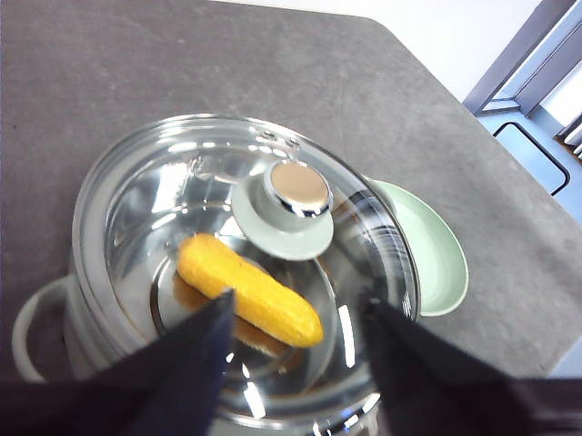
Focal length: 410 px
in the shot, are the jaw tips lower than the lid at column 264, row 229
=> Yes.
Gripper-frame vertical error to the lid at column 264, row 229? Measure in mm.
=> Move 23 millimeters down.
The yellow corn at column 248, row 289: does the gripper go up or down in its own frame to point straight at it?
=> It's down in the gripper's frame.
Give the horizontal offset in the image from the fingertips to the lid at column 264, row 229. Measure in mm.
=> Maybe 21 millimeters to the left.
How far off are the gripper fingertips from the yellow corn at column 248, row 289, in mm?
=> Looks like 183 millimeters.
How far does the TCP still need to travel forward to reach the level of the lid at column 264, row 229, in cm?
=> 11.9 centimeters forward.
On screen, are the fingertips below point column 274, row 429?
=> No.
